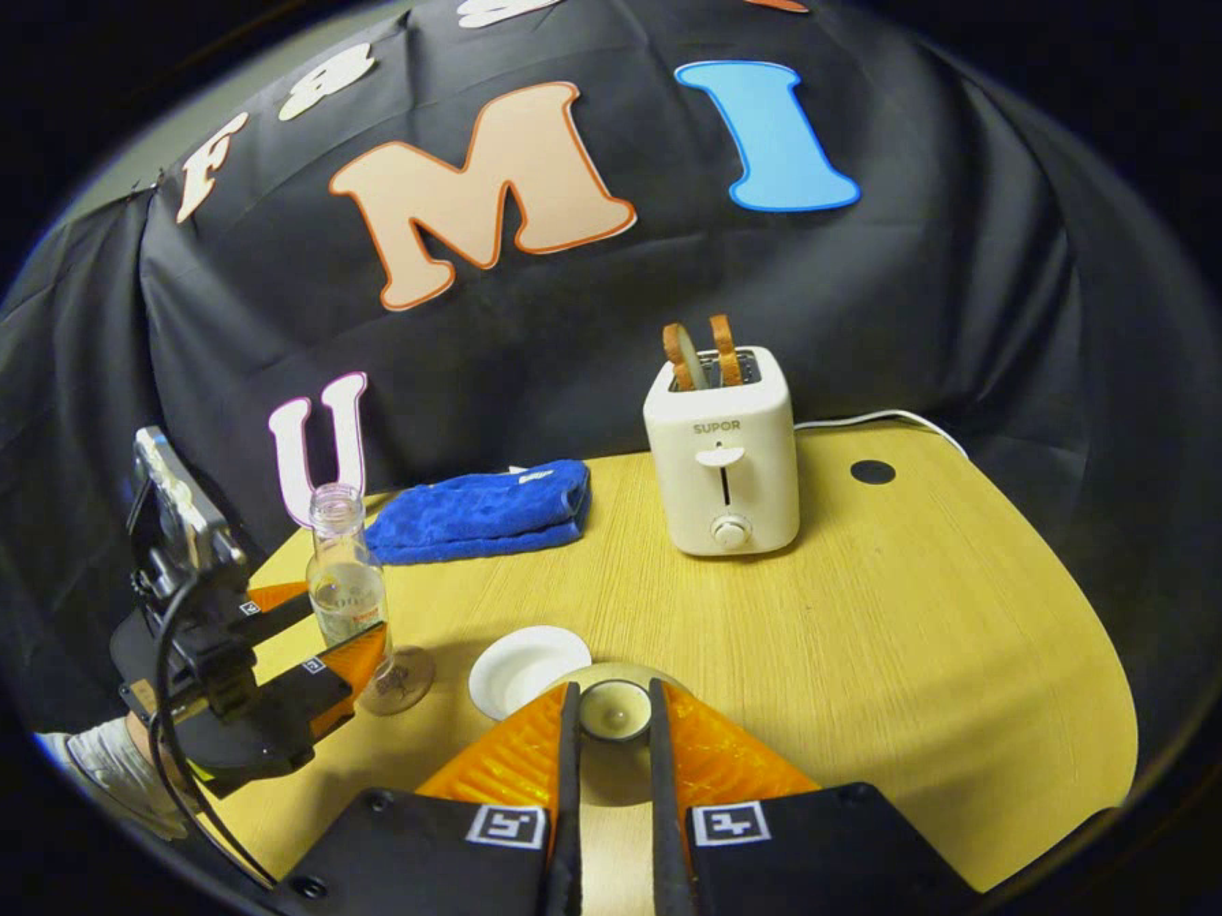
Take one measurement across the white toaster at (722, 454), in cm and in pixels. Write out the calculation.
Physical size ≈ 12.0 cm
Edges: (655, 468), (793, 441)
Apparent size = sqrt((793 - 655)^2 + (468 - 441)^2) = 141 px
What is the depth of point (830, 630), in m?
0.297
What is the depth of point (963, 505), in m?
0.365
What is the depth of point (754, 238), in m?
0.443
